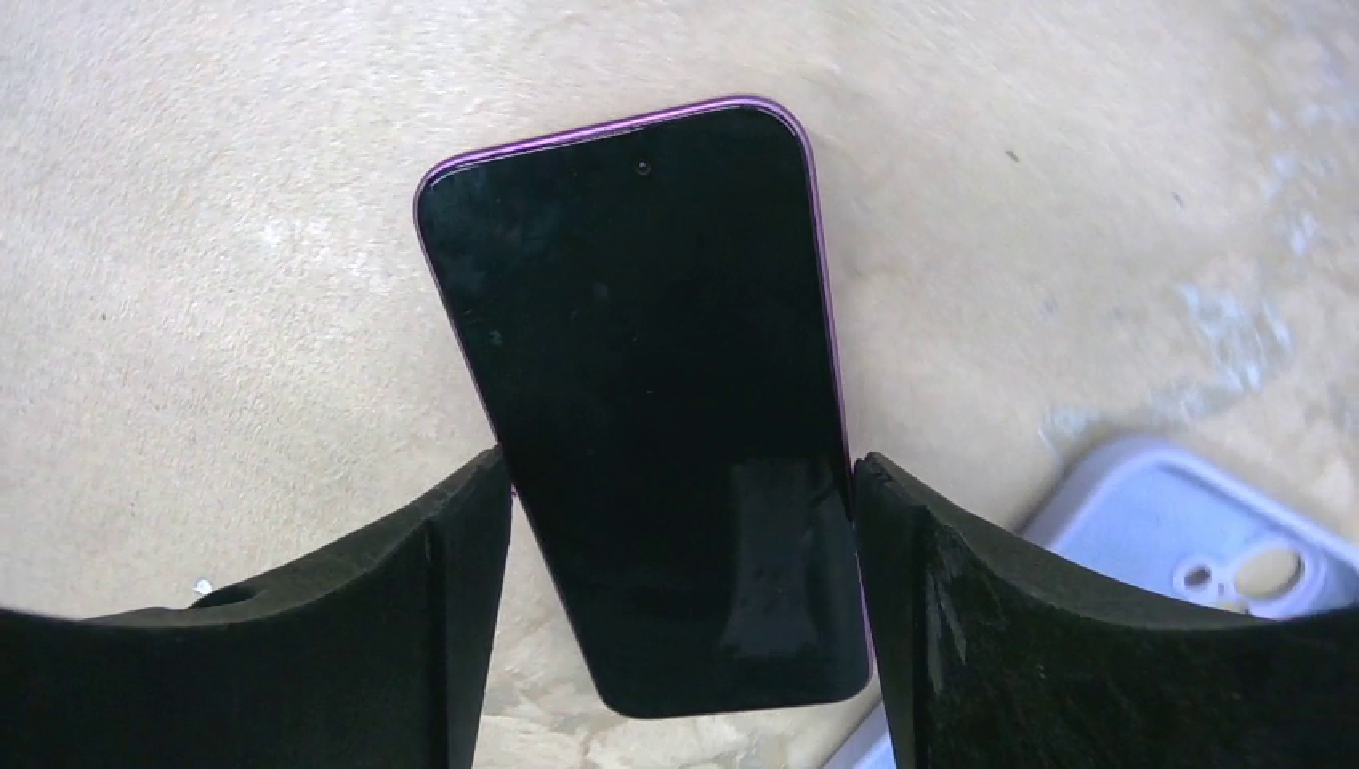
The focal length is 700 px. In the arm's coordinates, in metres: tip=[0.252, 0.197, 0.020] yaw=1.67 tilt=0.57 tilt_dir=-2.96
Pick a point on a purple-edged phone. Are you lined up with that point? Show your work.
Purple-edged phone: at (641, 369)
Where the gripper would land: (685, 466)
Gap right in the picture: about -0.008 m
Gap up in the picture: about 0.024 m
Picture right, in the arm's axes = (cos(yaw), sin(yaw)) = (cos(1.67), sin(1.67)) = (-0.099, 0.995)
Picture up, in the arm's axes = (-sin(yaw), cos(yaw)) = (-0.995, -0.099)
Move = gap right * picture right + gap up * picture up = -0.008 * (-0.099, 0.995) + 0.024 * (-0.995, -0.099) = (-0.023, -0.010) m
Goal = tip + move = (0.252, 0.197) + (-0.023, -0.010) = (0.229, 0.187) m
Distance to move = sqrt((-0.023)^2 + (-0.010)^2) = 0.025 m
Lined up (within 0.02 m)? 0.025 >= 0.02, so no
